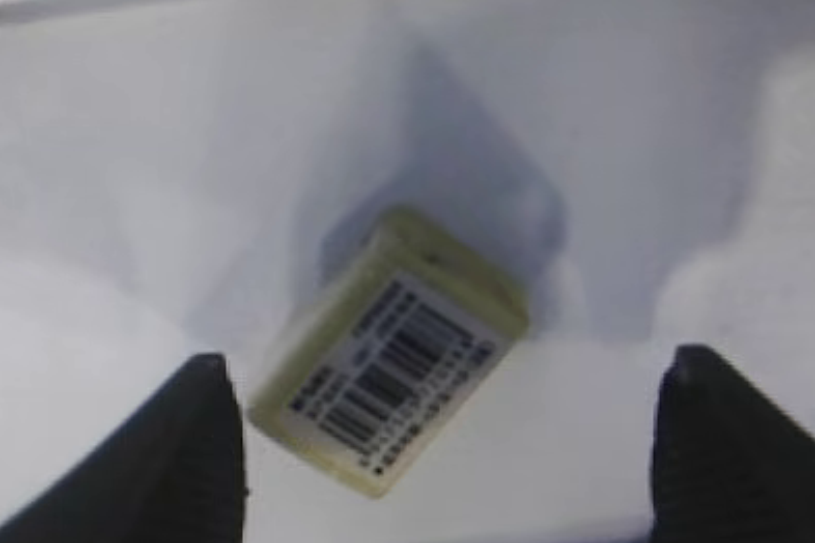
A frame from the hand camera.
Q1. What's the range from the camera to the barcoded eraser? No need to be exact. Answer in a sentence.
A1. That's 12 centimetres.

